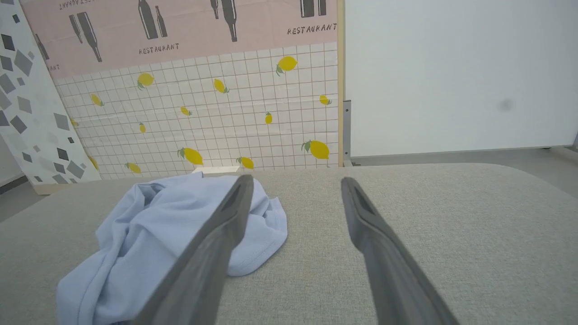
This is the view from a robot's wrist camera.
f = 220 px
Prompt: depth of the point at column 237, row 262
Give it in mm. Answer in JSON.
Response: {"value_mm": 226}

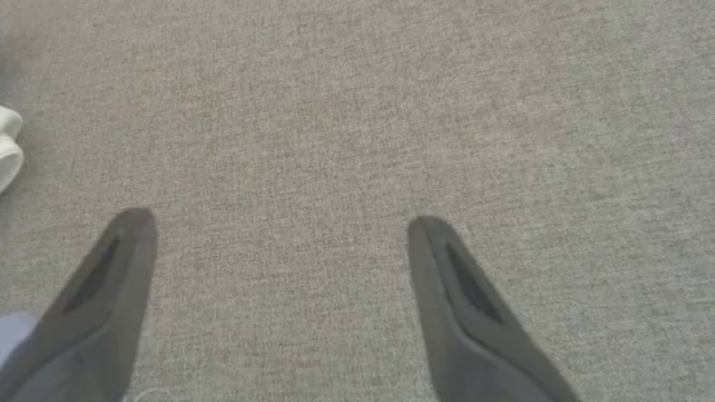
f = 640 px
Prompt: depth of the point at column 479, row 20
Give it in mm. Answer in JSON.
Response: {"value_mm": 232}

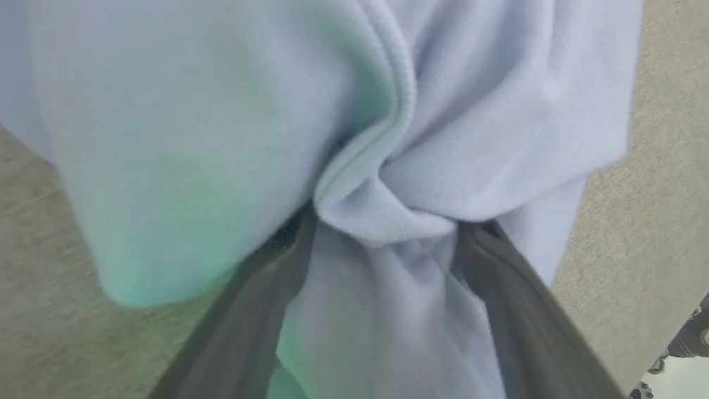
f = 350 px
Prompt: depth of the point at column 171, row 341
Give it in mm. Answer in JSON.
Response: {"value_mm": 101}

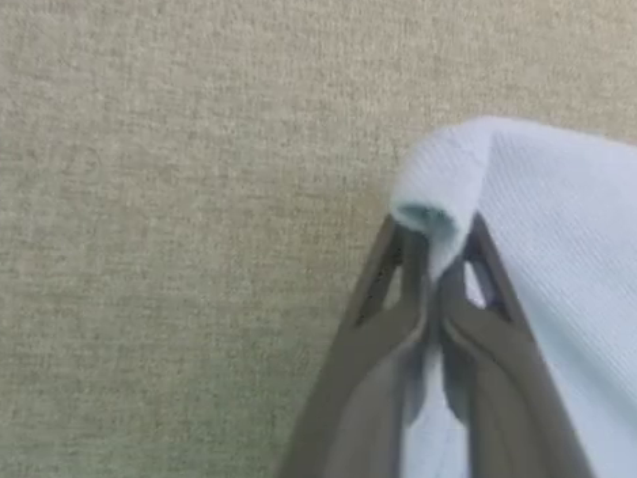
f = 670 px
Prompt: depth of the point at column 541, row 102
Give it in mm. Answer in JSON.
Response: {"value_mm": 193}

